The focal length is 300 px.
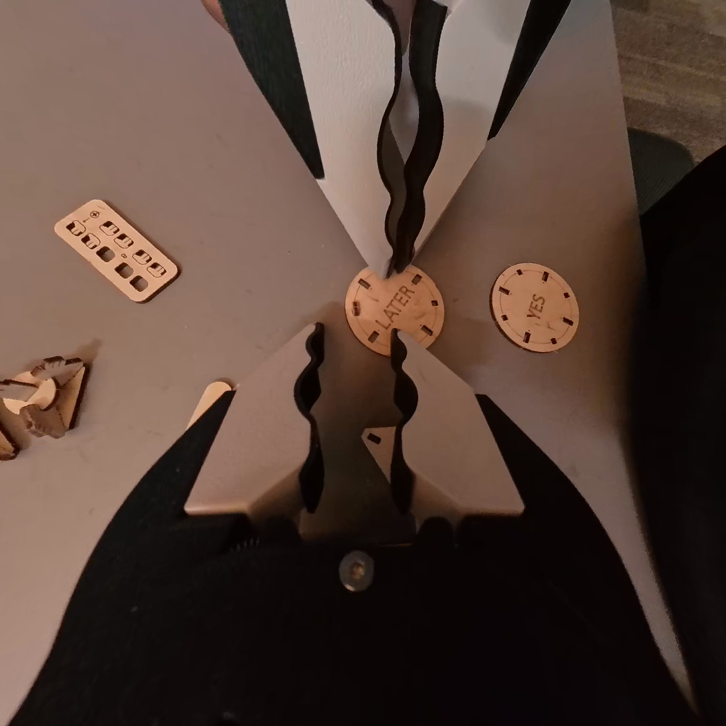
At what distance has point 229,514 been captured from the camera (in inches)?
2.45

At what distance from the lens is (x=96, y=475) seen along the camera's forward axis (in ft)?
0.412

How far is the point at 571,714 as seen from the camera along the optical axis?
0.122 feet

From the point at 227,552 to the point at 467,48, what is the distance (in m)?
0.134

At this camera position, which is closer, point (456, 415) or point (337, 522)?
point (456, 415)

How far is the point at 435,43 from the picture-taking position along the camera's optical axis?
80 mm

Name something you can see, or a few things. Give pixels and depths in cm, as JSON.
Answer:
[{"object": "slotted rectangular plate", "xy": [116, 257], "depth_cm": 14.1}, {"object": "round engraved wooden disc", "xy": [394, 310], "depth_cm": 15.9}, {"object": "grey worktop", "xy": [196, 137], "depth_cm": 16.2}]

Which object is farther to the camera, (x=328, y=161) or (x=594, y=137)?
(x=594, y=137)

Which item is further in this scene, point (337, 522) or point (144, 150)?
point (144, 150)

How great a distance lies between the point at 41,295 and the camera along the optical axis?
13.6 centimetres

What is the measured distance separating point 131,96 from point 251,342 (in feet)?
0.489

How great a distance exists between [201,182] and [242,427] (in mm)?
144

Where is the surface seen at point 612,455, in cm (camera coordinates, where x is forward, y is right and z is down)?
(16.2, 13.3, 4.9)

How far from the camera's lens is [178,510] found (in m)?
0.063

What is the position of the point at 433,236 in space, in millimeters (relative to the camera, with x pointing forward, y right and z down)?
(173, 40, -72)

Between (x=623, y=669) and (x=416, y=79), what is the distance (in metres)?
0.141

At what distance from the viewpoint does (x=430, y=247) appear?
0.562 ft

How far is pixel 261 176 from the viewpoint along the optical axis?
164 mm
